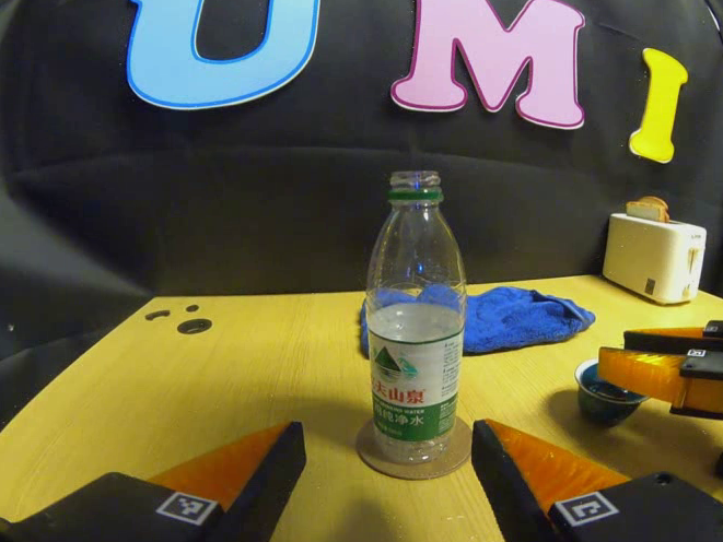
Point <573, 468> sits 0.087 m from the camera.
For point <681, 279> versus point <270, 13>, closer to the camera is point <270, 13>.
The range from the camera to point <591, 49> is 0.405 m.
The camera depth at point <260, 331> is 0.456 m.
